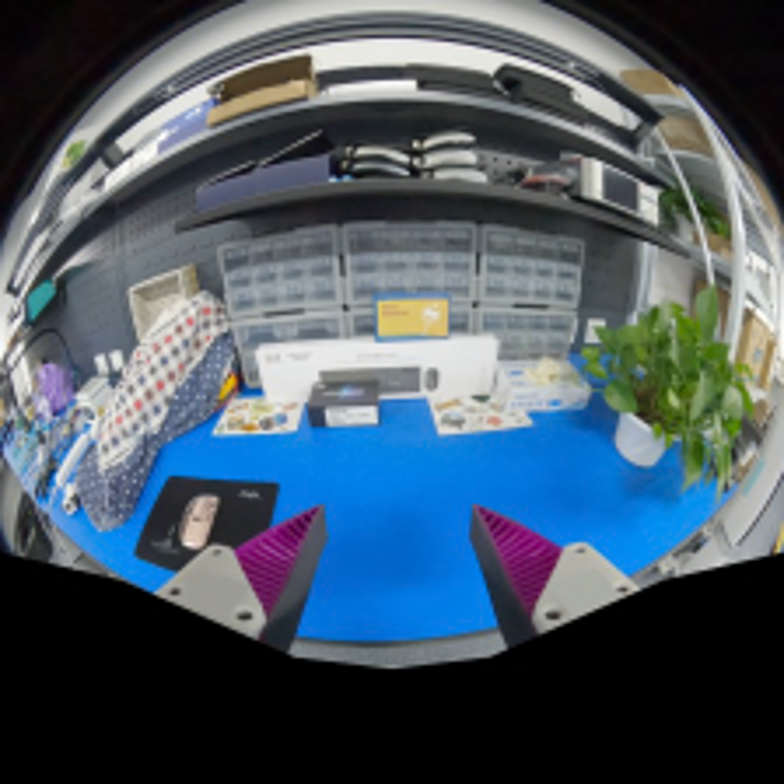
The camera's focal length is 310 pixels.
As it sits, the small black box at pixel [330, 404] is 57 mm tall.
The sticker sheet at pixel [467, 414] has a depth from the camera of 645 mm.
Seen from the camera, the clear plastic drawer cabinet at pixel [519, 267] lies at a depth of 615 mm.
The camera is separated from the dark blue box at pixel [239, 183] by 431 mm.
